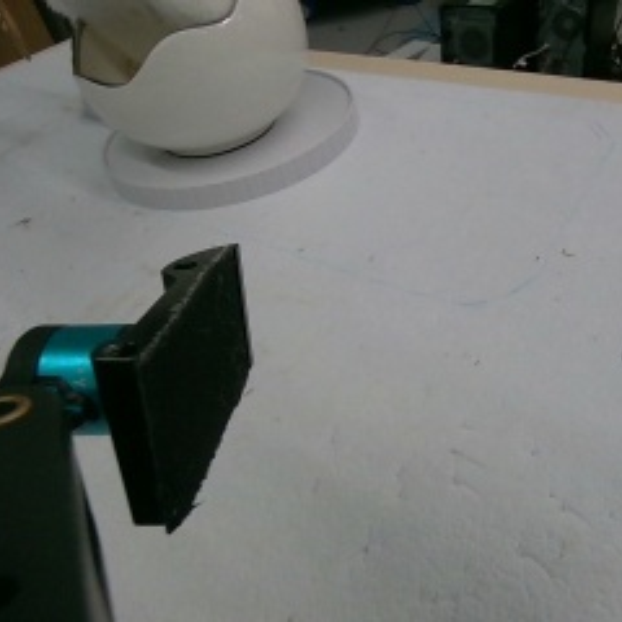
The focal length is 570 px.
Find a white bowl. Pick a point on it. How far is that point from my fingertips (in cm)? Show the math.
Where the fingertips would meet: pixel (437, 343), depth: about 11.2 cm
White bowl: pixel (208, 92), depth: about 29.1 cm
Forward = object depth - fingertip depth = 29.1 - 11.2 = 17.9 cm
Right of the fingertips: about -10.5 cm
Down from the fingertips: about -12.0 cm
Distance = sqrt(forward^2 + right^2 + down^2) = sqrt(17.9^2 + (-10.5)^2 + (-12.0)^2) = 24.0 cm
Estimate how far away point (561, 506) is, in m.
0.172
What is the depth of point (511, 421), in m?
0.195
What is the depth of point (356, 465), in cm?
19.1
